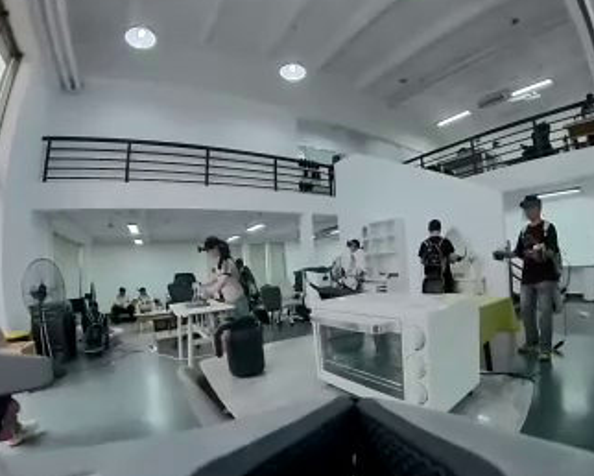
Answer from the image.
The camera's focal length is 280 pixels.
The distance from the camera to pixel column 484, row 297 is 1.9 m.
Measured from the camera, pixel column 574, row 142 sits behind pixel column 397, row 390 by 2.7 m.
The range offset of pixel column 255, row 34 beyond the toaster oven at column 395, row 347 is 4.5 m.
Pixel column 166, row 277 is at a depth of 7.3 m.
